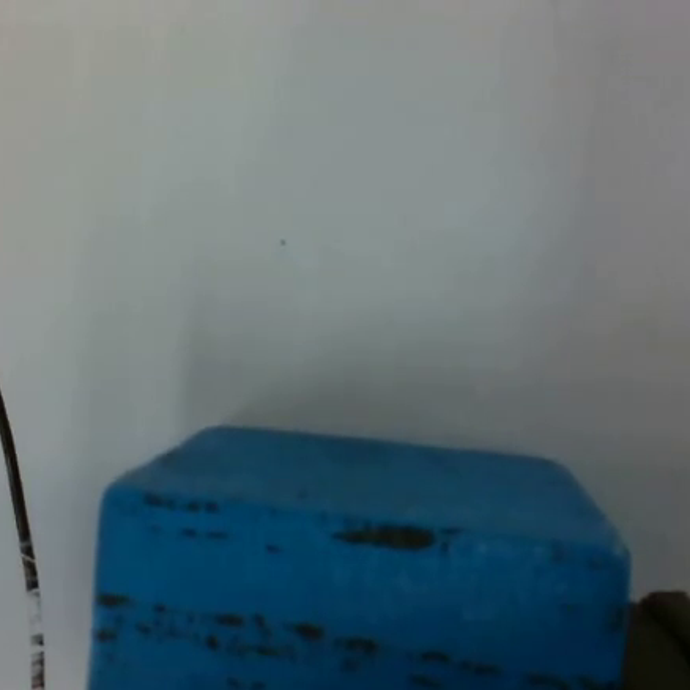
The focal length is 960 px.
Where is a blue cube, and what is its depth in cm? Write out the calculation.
Position in the image: (347, 615)
Edges: (95, 592), (627, 592)
Size in pixels = 627 - 95 = 532 px
Actual size ≈ 5.2 cm
Distance from the camera = focal length · actual size / size in pixels = 960 · 5.2 / 532 = 9.4 cm
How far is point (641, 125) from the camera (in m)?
0.133
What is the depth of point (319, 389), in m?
0.144
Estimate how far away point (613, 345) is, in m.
0.136
